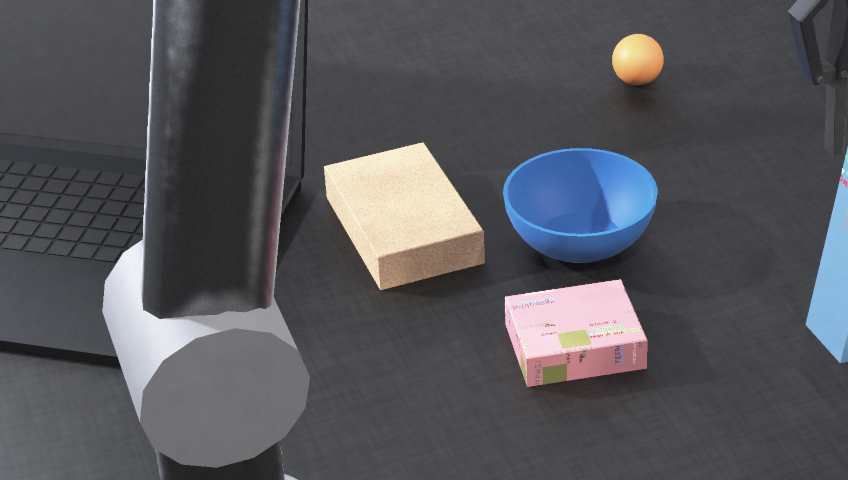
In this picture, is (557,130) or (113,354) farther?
(557,130)

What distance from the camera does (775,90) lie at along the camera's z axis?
1628 millimetres

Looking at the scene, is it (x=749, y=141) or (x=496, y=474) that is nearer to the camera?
(x=496, y=474)

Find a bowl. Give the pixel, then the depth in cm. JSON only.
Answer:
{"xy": [580, 203], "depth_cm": 149.3}

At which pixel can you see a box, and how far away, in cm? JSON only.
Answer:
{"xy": [404, 216], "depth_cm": 145.3}

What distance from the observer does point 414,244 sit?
1424 mm

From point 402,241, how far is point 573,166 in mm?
156

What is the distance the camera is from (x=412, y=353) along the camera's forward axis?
54.03 inches

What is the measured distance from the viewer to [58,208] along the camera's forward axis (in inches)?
59.67

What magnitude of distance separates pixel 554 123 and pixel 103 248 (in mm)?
388

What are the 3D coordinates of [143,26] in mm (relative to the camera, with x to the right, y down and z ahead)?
(-221, -168, 1533)

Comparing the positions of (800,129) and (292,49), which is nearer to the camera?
(292,49)

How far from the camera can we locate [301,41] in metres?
1.503

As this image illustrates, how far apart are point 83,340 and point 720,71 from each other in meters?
0.604

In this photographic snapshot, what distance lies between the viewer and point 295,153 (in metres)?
1.531

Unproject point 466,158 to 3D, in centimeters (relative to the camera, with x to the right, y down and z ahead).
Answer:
(3.4, -6.6, 156.7)

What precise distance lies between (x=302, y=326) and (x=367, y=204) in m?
0.119

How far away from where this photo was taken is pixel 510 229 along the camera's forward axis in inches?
58.52

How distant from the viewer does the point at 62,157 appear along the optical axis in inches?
61.98
